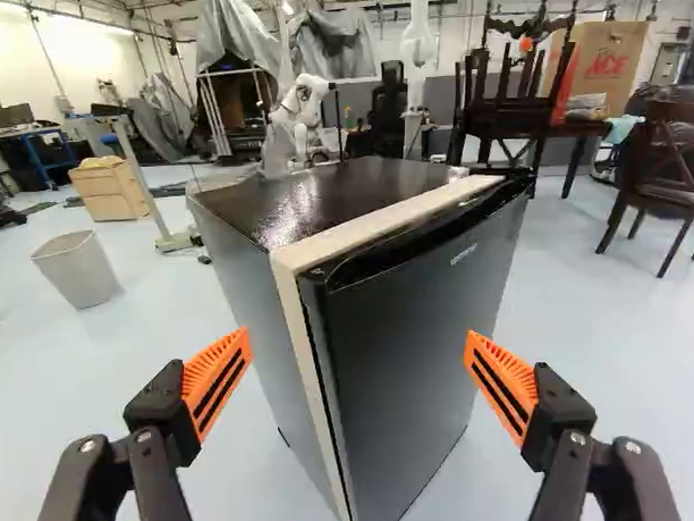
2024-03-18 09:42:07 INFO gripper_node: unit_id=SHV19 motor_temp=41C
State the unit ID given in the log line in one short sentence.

The unit ID is SHV19.

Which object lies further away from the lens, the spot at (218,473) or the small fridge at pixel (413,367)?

the spot at (218,473)

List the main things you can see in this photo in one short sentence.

A small dark fridge, two orange-tipped gripper fingers, a waste bin, wooden chairs, a cardboard box and a white robot arm are in view.

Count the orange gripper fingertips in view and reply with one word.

Two

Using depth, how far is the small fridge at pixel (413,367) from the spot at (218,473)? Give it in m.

0.795 m

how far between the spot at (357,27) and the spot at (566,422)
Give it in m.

4.377 m

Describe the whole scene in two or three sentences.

A small dark fridge stands on a pale, shiny floor in a large workshop or lab, with a gripper's fingers reaching in from the lower corners. Behind it are a white robot arm, grey draped covers and assorted equipment. Dark wooden furniture and a cardboard box are on the right, and a bin stands on the left.

